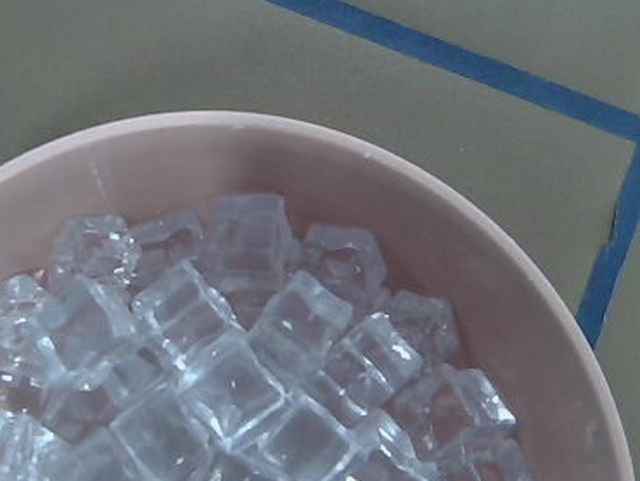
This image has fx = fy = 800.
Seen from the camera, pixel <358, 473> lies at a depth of 23.4 centimetres.
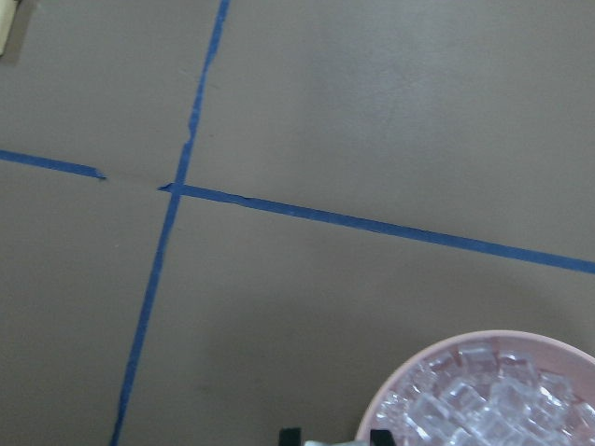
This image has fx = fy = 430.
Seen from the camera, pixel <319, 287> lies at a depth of 38.9 centimetres.
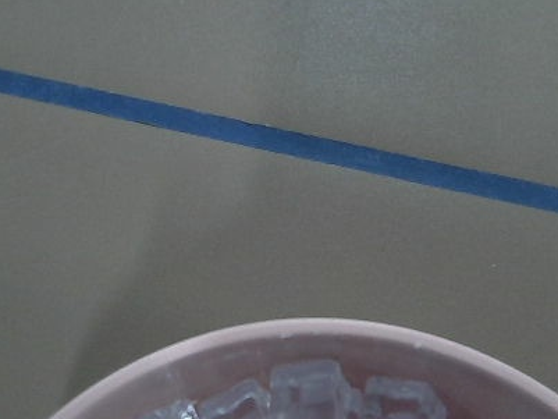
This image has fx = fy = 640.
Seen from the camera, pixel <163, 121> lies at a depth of 26.6 centimetres.
